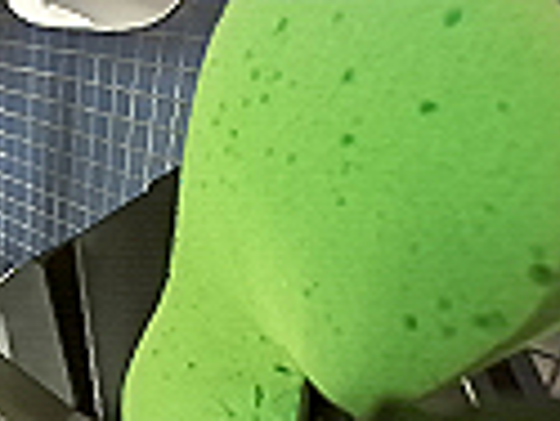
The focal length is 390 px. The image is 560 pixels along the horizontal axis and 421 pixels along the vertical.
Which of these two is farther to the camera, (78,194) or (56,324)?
(78,194)

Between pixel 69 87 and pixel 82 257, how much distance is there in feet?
1.680

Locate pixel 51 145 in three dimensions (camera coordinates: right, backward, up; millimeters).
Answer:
(-528, -885, 150)

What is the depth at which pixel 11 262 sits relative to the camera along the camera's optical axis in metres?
1.031

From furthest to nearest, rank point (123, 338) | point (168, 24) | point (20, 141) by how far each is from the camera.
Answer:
point (20, 141) → point (168, 24) → point (123, 338)

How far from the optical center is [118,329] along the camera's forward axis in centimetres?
44.9

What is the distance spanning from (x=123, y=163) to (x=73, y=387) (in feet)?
1.516

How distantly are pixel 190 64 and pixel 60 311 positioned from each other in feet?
1.454

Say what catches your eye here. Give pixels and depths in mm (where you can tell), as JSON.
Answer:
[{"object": "bright green sponge", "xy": [396, 203]}, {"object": "blue tiled floor", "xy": [82, 136], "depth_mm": 834}]

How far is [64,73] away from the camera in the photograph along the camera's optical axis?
2.731 feet

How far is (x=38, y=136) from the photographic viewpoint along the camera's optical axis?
0.904 m

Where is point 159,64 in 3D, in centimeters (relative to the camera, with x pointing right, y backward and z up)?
(-22.1, -70.7, 26.6)

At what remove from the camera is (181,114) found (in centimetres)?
69.4

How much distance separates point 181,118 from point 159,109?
0.059 metres

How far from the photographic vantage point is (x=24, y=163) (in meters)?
0.944

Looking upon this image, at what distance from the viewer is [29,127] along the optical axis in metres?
0.916

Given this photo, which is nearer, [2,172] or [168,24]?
[168,24]

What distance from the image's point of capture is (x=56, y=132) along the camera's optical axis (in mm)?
872
